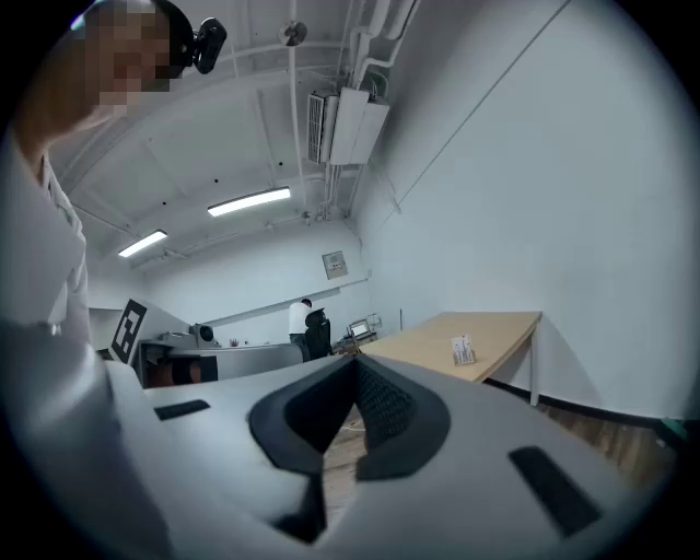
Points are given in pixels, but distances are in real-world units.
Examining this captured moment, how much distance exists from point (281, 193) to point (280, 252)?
5.112 ft

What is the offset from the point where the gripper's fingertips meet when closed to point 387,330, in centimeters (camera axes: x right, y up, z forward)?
(72.1, -112.1, 328.4)

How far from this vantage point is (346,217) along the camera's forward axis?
368.0 centimetres

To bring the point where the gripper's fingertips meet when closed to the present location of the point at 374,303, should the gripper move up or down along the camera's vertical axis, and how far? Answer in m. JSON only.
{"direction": "down", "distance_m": 0.557}

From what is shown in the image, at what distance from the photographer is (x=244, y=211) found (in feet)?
8.937

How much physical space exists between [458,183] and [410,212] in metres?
0.720

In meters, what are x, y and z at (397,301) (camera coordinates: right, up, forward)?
(0.714, -0.418, 2.655)

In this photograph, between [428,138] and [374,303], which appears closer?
[428,138]

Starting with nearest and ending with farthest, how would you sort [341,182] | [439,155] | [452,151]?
[452,151] < [439,155] < [341,182]

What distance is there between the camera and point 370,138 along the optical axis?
155.7 cm

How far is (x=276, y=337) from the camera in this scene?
10.246ft

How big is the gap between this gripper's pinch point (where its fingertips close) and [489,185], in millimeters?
1334

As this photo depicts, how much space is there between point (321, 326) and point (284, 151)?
245.7 centimetres

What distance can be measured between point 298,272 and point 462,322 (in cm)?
302.5

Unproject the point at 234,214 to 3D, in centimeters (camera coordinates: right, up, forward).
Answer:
(-232.6, 118.9, 268.4)

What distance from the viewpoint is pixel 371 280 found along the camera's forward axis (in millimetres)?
3544

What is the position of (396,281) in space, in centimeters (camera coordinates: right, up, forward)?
(65.9, -8.7, 253.1)

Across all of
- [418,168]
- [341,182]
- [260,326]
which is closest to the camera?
[418,168]

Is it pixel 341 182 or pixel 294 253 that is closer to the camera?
pixel 341 182

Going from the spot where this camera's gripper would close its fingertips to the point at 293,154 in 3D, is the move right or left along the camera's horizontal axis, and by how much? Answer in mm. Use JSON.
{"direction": "left", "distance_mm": 901}

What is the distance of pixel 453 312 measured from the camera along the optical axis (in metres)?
1.481

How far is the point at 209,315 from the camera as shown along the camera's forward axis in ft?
9.291

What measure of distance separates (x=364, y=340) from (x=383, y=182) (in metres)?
2.806

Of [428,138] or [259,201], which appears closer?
[428,138]

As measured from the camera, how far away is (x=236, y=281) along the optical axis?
120.06 inches

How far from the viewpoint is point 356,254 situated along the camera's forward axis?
3653 millimetres

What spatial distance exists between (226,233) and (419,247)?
139.26 inches
